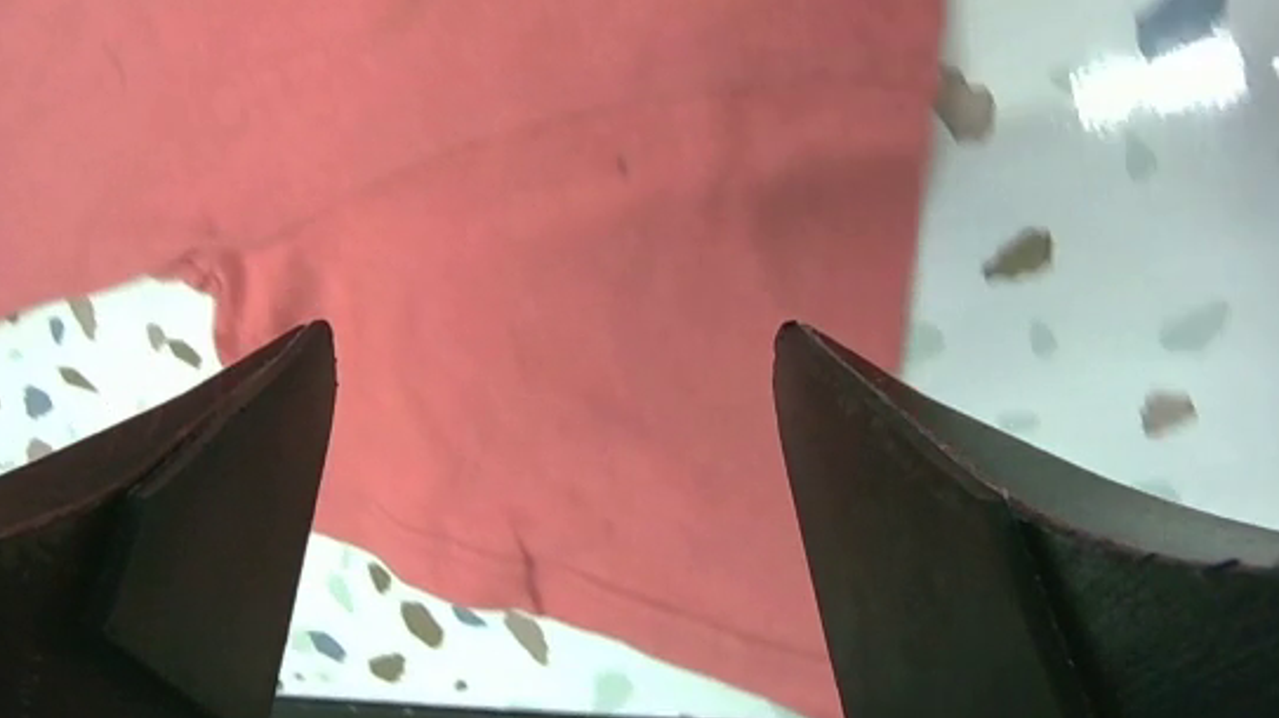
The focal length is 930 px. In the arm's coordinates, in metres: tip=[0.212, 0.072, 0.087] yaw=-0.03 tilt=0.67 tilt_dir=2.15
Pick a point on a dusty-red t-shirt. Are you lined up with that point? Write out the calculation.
Dusty-red t-shirt: at (465, 5)
Going straight down, the gripper lands at: (693, 203)
Error right in the image ≈ -0.057 m
Error up in the image ≈ 0.043 m
Image right, in the arm's axes = (cos(yaw), sin(yaw)) = (cos(-0.03), sin(-0.03)) = (1.000, -0.030)
Image up, in the arm's axes = (-sin(yaw), cos(yaw)) = (0.030, 1.000)
Move = error right × image right + error up × image up = -0.057 × (1.000, -0.030) + 0.043 × (0.030, 1.000) = (-0.056, 0.045) m
New position = tip + move = (0.212, 0.072) + (-0.056, 0.045) = (0.156, 0.117) m
Distance to move = √((-0.056)² + 0.045²) = 0.072 m
Lined up (within 0.02 m)? 0.072 ≥ 0.02, so no
